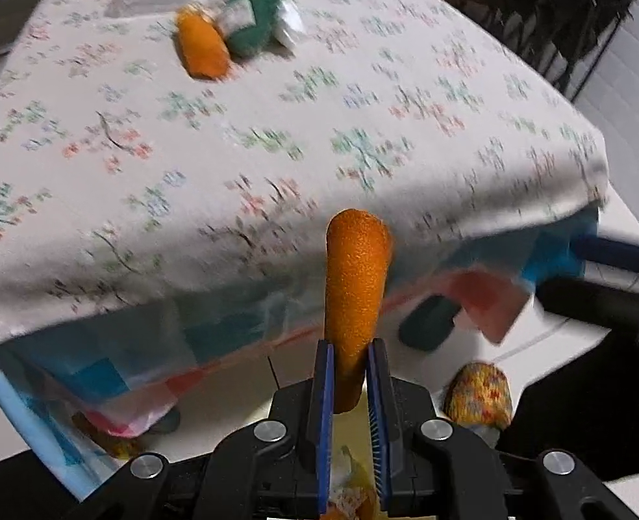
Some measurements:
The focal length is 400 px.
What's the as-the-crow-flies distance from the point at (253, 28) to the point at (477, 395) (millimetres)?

524

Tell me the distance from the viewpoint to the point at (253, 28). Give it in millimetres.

245

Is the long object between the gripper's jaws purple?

No, it's orange.

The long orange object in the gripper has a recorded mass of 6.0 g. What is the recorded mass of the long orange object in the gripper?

Its recorded mass is 6.0 g.

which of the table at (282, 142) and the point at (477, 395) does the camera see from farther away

point at (477, 395)

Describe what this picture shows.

A black gripper with blue-edged jaws holds up a long orange object in front of a surface covered with a white floral cloth, with a few more colourful items on top and on the pale floor below.

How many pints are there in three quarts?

Six pints

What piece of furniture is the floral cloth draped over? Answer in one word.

Table

